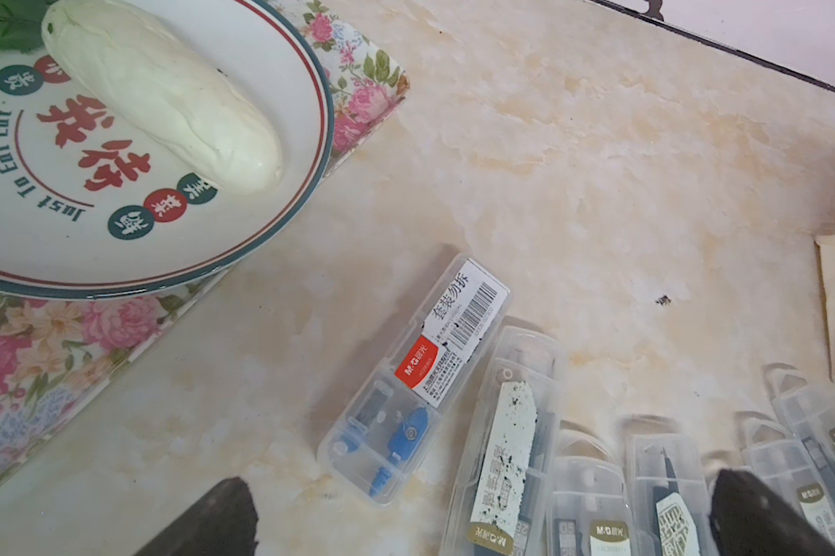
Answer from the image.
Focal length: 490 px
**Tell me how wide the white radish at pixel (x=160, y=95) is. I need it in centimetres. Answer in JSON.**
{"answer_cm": 4.4}

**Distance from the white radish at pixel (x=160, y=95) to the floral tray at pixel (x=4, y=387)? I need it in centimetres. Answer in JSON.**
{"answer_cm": 12.8}

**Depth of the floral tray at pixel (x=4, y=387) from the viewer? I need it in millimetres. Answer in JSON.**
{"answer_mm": 196}

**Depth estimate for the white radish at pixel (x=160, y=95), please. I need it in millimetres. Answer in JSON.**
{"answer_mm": 220}

